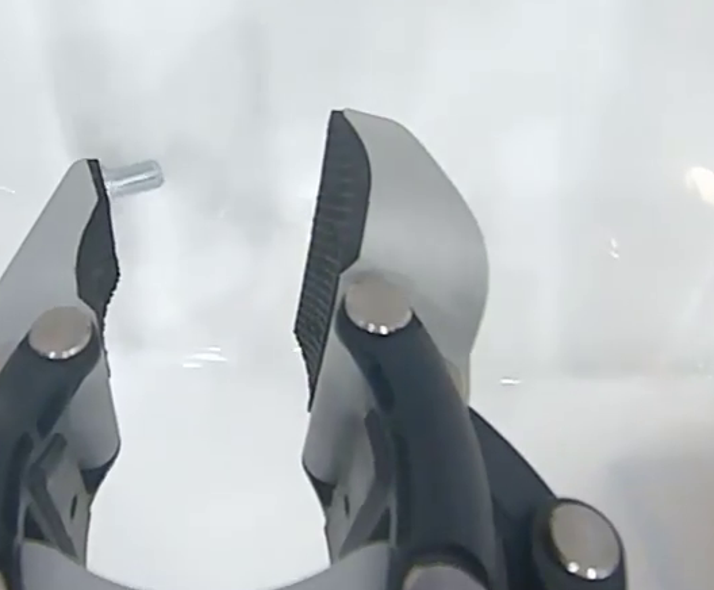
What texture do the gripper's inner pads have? The dark inner pads have a ridged texture.
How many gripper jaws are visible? There are two gripper jaws visible.
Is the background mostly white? Yes, the background is mostly white.
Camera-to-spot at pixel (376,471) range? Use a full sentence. From the viewpoint of this photo, the spot at pixel (376,471) is 8.0cm away.
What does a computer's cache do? A cache keeps frequently used data close at hand so it can be accessed faster.
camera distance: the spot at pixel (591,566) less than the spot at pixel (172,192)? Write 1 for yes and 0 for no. 1
